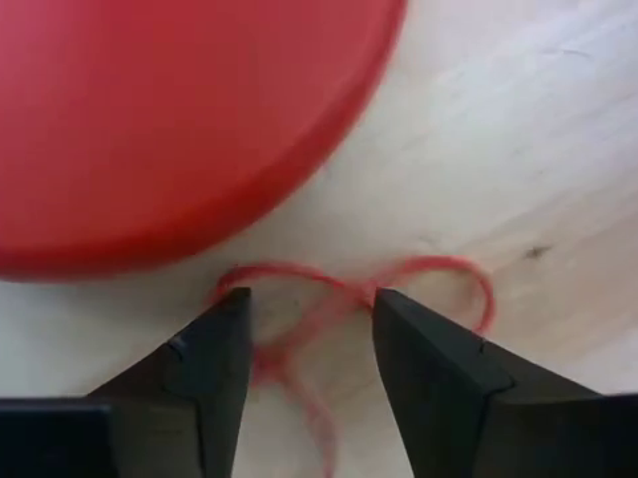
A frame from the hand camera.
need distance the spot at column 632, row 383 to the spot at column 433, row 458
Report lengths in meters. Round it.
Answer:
0.08 m
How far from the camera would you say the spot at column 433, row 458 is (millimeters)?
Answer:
80 mm
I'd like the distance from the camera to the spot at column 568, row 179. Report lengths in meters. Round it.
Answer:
0.12 m
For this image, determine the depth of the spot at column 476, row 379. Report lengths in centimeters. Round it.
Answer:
7 cm
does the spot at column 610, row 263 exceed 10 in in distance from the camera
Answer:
no
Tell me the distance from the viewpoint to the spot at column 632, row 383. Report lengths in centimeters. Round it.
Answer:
13 cm
